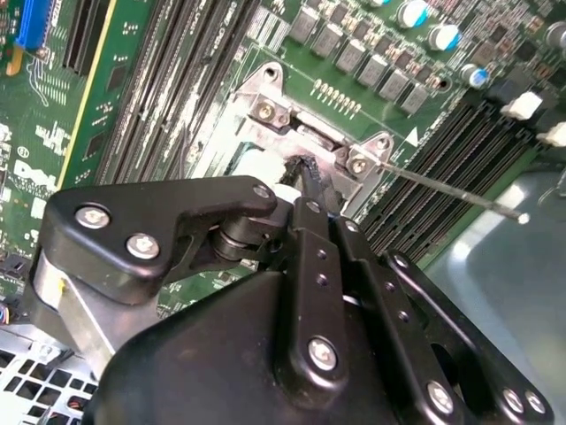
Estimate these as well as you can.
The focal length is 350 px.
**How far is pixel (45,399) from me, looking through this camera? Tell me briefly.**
The distance from the camera to pixel (45,399) is 23.3 cm.

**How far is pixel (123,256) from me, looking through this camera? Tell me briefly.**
The distance from the camera to pixel (123,256) is 6.6 cm.

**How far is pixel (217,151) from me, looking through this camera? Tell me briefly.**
The distance from the camera to pixel (217,151) is 15.6 cm.

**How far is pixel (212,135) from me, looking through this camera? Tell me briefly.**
The distance from the camera to pixel (212,135) is 15.3 cm.

